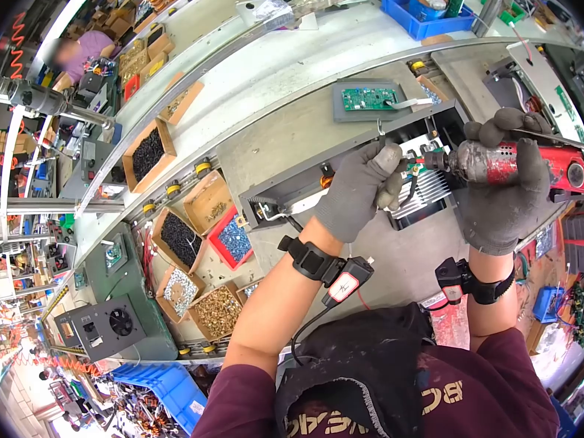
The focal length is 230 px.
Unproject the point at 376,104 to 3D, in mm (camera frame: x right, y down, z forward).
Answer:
(201, -275, 468)

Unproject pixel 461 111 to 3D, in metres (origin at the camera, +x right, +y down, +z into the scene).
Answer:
(0.291, -0.188, 0.280)

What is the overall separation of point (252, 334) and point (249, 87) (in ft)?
2.123

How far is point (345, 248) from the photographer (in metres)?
0.524

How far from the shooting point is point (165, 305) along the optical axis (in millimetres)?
763

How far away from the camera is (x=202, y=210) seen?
2.378 ft

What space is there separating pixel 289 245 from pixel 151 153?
2.249 ft

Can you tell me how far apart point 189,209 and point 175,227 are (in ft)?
0.305

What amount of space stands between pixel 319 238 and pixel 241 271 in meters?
0.512

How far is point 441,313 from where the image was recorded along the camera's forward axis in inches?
18.78

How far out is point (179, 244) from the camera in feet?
2.444

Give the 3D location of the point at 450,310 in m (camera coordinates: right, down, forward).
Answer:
(0.432, 0.248, 0.475)

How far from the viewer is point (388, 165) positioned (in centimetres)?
21.6

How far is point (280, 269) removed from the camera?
270mm

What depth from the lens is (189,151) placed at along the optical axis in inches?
25.85

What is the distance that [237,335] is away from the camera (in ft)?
0.885

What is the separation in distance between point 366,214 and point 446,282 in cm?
13.1

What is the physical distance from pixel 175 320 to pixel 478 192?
979 mm
